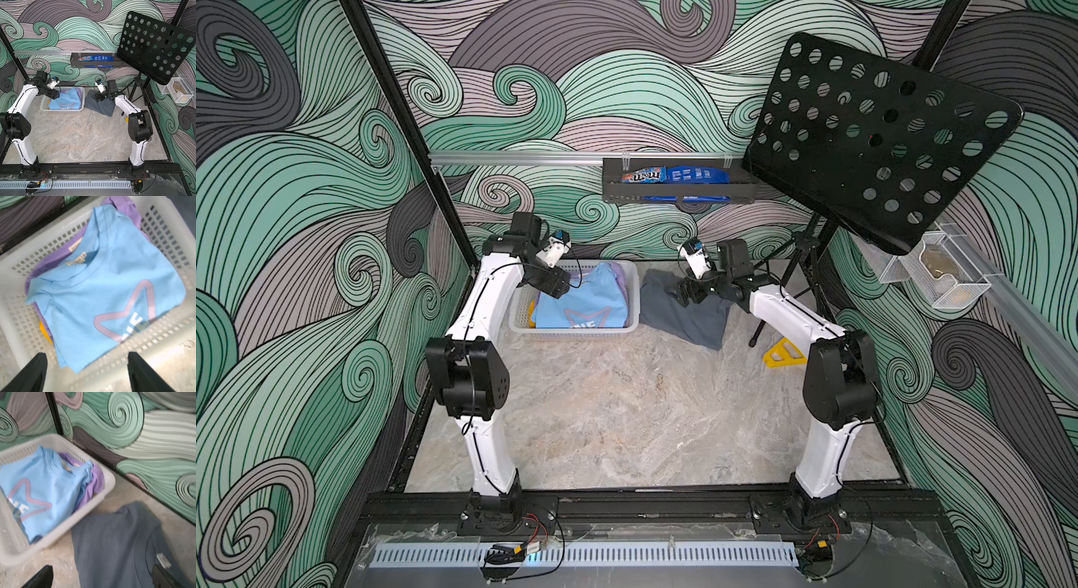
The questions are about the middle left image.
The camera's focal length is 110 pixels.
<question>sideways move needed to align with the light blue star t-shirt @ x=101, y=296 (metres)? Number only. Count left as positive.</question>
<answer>-0.028</answer>
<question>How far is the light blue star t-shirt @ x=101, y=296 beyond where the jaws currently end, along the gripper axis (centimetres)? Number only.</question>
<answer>12.8</answer>
